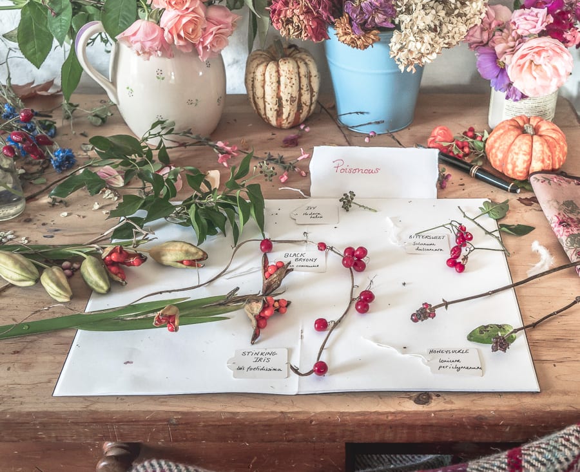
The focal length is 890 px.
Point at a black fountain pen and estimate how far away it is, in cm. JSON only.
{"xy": [476, 171], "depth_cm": 101.7}
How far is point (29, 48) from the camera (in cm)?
99.6
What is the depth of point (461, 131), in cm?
110.1
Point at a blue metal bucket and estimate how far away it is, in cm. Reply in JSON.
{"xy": [372, 86], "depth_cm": 105.7}
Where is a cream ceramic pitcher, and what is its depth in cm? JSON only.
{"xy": [160, 85], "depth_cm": 101.6}
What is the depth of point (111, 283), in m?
0.900
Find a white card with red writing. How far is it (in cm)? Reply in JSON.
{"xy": [374, 172], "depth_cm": 100.2}
